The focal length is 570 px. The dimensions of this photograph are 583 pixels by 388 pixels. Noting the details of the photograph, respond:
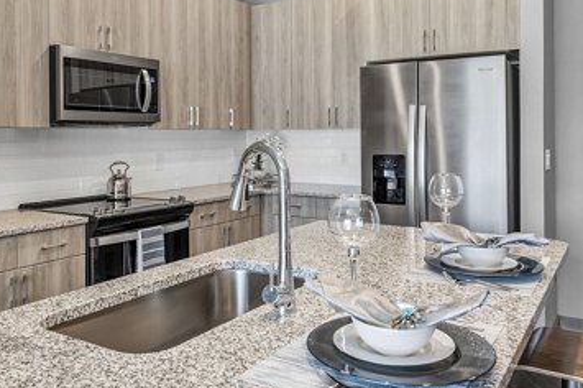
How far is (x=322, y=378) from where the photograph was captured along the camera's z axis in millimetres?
930

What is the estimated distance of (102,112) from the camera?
319cm

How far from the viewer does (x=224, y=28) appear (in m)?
4.15

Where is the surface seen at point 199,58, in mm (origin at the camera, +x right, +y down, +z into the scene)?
(-649, -957, 3937)

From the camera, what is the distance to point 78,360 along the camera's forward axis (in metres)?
1.00

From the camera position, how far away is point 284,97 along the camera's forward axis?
171 inches

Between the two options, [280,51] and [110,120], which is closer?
[110,120]

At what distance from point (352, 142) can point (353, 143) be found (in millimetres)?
21

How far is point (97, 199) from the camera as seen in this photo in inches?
143

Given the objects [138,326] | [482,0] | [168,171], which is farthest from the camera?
[168,171]

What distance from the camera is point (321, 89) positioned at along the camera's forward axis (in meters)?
4.19

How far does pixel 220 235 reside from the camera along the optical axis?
3.86m

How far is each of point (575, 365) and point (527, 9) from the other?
2274 mm

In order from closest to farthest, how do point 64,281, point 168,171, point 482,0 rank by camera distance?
point 64,281 < point 482,0 < point 168,171

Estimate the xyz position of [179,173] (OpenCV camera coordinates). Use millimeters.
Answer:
(-861, -162, 4365)

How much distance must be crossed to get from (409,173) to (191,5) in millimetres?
1868

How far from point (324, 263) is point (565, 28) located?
2733mm

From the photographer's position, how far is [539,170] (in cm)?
317

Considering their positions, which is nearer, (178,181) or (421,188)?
(421,188)

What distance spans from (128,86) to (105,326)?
2.24 metres

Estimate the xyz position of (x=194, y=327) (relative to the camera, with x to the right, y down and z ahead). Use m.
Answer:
(-0.28, 0.38, 1.65)

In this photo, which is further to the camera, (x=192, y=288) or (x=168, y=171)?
(x=168, y=171)

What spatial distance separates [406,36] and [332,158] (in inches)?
50.6
